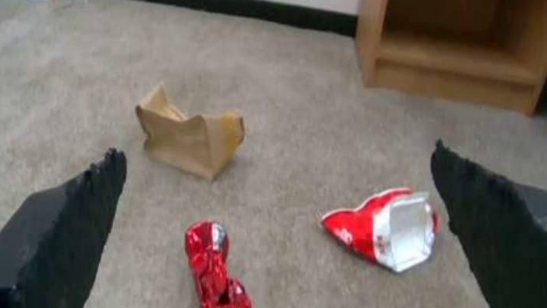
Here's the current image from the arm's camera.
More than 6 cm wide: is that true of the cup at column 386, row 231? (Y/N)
Y.
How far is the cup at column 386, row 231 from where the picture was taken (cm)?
50.0 cm.
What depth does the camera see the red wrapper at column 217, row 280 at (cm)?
41.4 cm.
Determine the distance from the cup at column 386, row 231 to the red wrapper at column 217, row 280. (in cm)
23.5 cm.
